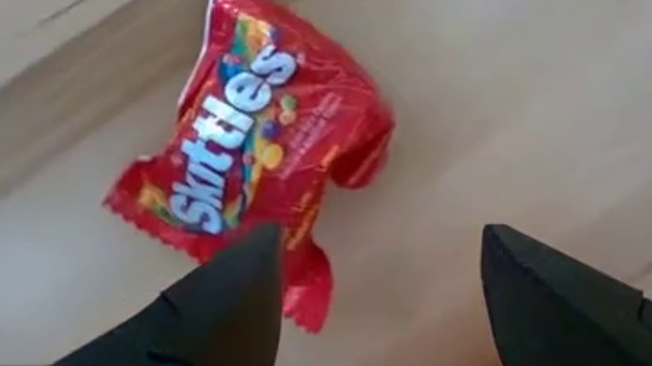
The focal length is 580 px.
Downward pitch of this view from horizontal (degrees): 67°
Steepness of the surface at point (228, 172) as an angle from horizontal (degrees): 22°
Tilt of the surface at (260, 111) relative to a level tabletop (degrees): 25°
